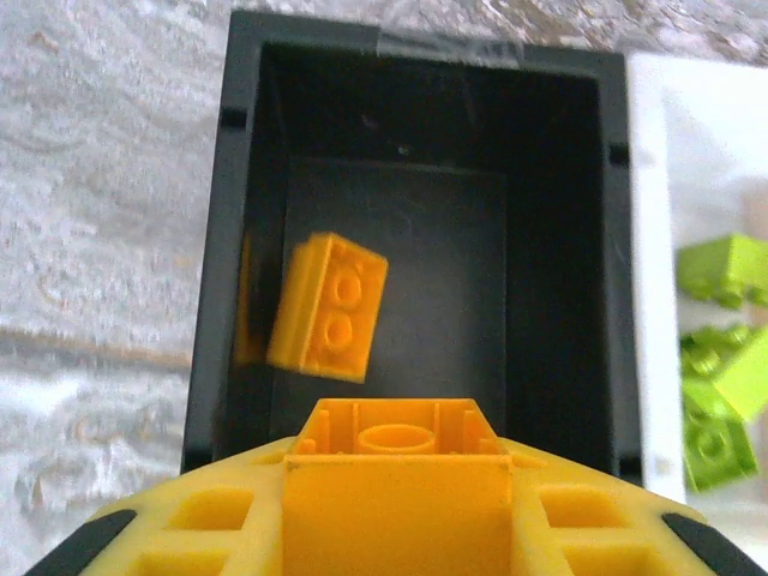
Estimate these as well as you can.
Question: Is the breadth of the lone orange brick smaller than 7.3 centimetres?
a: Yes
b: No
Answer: a

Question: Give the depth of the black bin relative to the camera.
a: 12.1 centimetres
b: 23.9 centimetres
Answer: a

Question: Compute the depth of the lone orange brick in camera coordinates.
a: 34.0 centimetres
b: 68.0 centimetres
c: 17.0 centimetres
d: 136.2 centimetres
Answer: c

